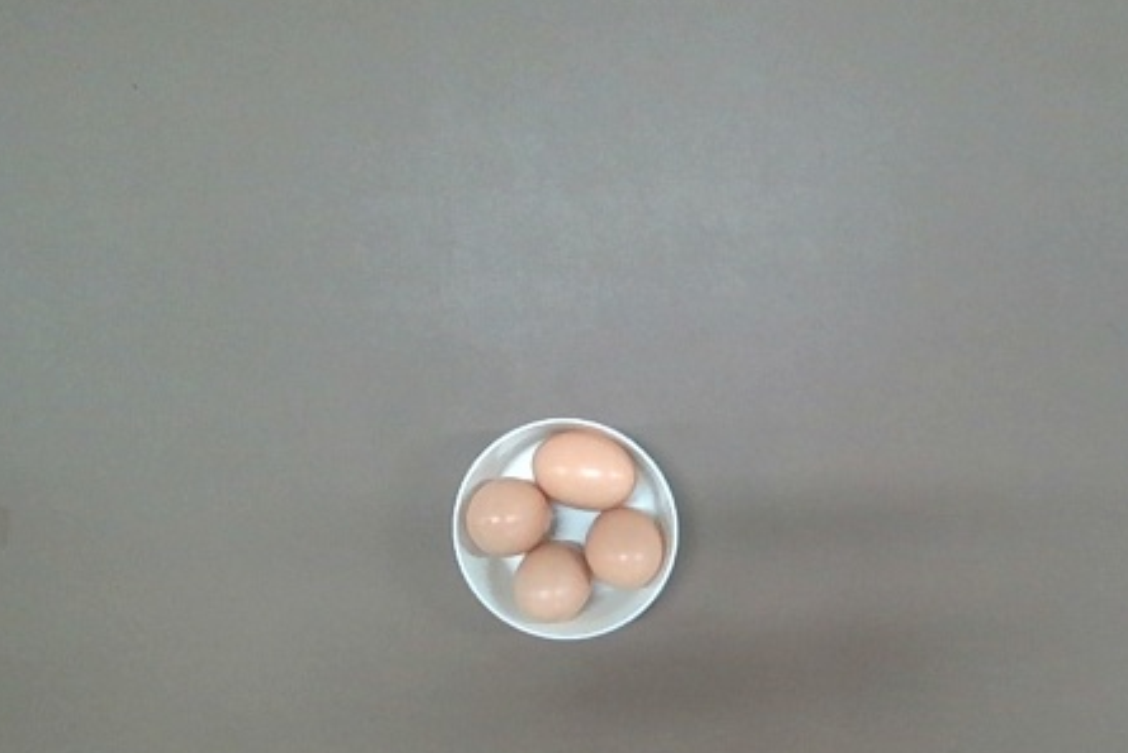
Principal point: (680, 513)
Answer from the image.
### Taking the camera as the origin, where is the smooth tan-orange egg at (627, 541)? Express it as x, y, z in millimetres along x right, y down, z forward.
-28, 15, 520

